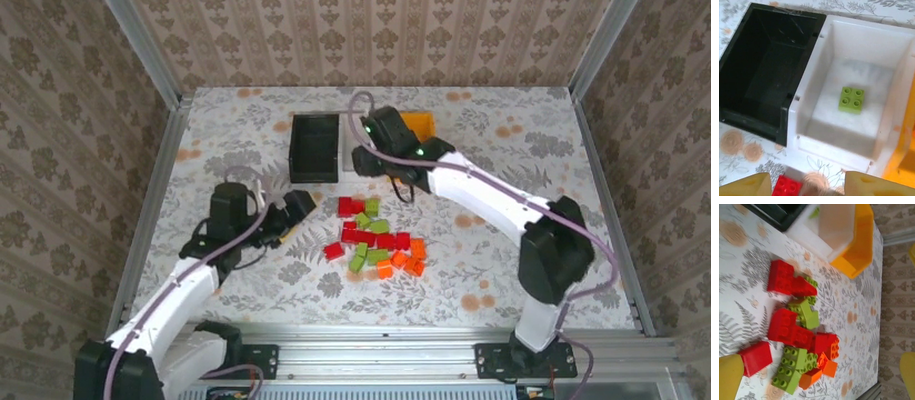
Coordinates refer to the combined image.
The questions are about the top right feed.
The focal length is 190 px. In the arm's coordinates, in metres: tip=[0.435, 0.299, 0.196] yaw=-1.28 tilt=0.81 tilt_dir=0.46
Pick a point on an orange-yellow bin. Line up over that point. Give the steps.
Orange-yellow bin: pixel (912, 162)
Spot straight below the gripper: (829, 178)
Gap right in the picture ≈ 0.112 m
Gap up in the picture ≈ 0.019 m
Picture right, in the arm's axes = (cos(yaw), sin(yaw)) = (cos(-1.28), sin(-1.28)) = (0.287, -0.958)
Picture up, in the arm's axes = (-sin(yaw), cos(yaw)) = (0.958, 0.287)
Move = gap right × picture right + gap up × picture up = 0.112 × (0.287, -0.958) + 0.019 × (0.958, 0.287) = (0.050, -0.102) m
Target = tip + move = (0.435, 0.299) + (0.050, -0.102) = (0.485, 0.197) m
Distance to move = √(0.050² + (-0.102)²) = 0.114 m
Lined up already (within 0.02 m)? 0.114 ≥ 0.02, so no
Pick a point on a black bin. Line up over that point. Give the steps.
Black bin: pixel (766, 85)
Spot straight below the gripper: (829, 178)
Gap right in the picture ≈ -0.096 m
Gap up in the picture ≈ 0.149 m
Picture right, in the arm's axes = (cos(yaw), sin(yaw)) = (cos(-1.28), sin(-1.28)) = (0.287, -0.958)
Picture up, in the arm's axes = (-sin(yaw), cos(yaw)) = (0.958, 0.287)
Move = gap right × picture right + gap up × picture up = -0.096 × (0.287, -0.958) + 0.149 × (0.958, 0.287) = (0.115, 0.135) m
Target = tip + move = (0.435, 0.299) + (0.115, 0.135) = (0.550, 0.434) m
Distance to move = √(0.115² + 0.135²) = 0.177 m
Lined up already (within 0.02 m)? 0.177 ≥ 0.02, so no
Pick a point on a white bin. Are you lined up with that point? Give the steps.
White bin: pixel (811, 99)
Spot straight below the gripper: (829, 178)
Gap right in the picture ≈ -0.015 m
Gap up in the picture ≈ 0.102 m
Picture right, in the arm's axes = (cos(yaw), sin(yaw)) = (cos(-1.28), sin(-1.28)) = (0.287, -0.958)
Picture up, in the arm's axes = (-sin(yaw), cos(yaw)) = (0.958, 0.287)
Move = gap right × picture right + gap up × picture up = -0.015 × (0.287, -0.958) + 0.102 × (0.958, 0.287) = (0.093, 0.044) m
Target = tip + move = (0.435, 0.299) + (0.093, 0.044) = (0.528, 0.343) m
Distance to move = √(0.093² + 0.044²) = 0.103 m
Lined up (within 0.02 m)? 0.103 ≥ 0.02, so no
